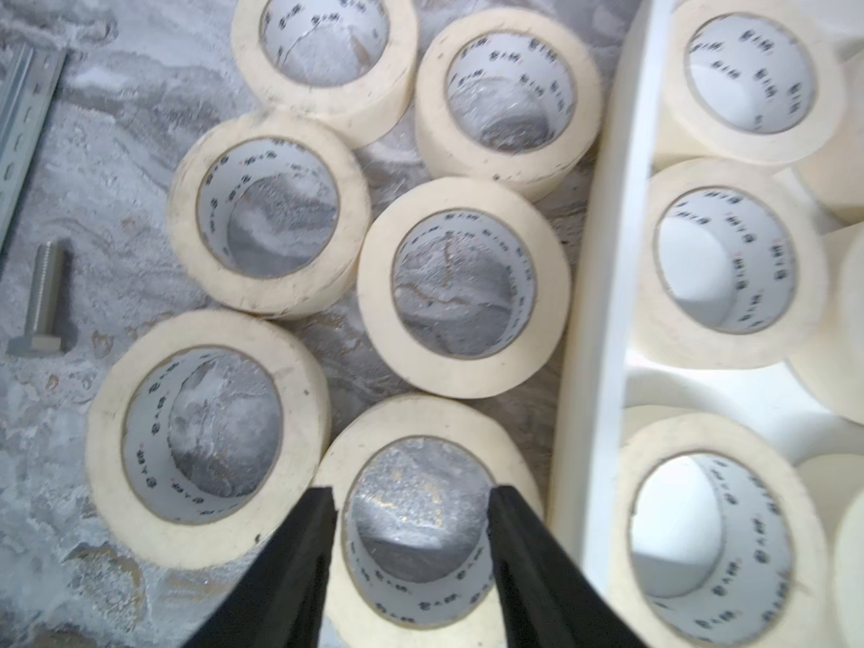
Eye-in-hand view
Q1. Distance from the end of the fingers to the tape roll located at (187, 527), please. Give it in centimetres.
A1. 14.0

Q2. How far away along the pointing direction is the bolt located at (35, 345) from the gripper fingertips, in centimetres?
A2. 10.8

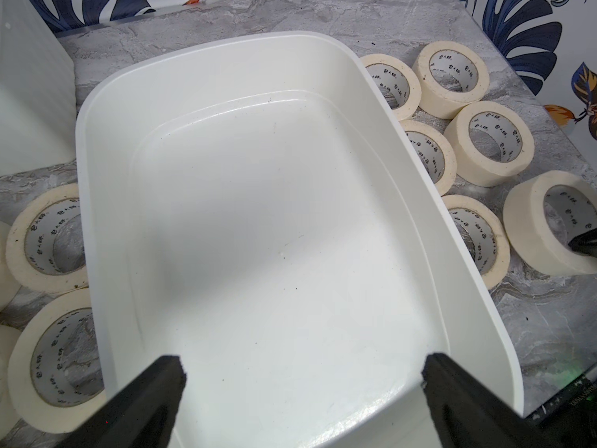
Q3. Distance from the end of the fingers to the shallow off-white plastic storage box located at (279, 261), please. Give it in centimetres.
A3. 23.4

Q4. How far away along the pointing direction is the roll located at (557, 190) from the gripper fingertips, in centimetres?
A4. 26.8

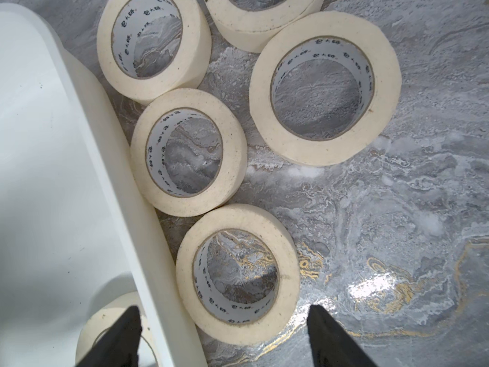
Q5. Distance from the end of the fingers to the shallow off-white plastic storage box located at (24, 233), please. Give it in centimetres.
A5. 35.0

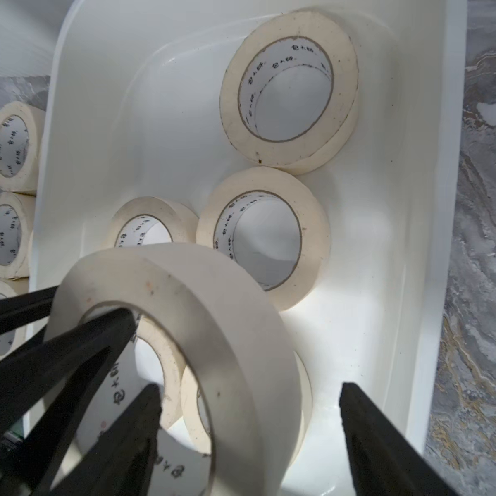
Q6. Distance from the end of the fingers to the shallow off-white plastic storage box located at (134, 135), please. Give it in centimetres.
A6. 32.5

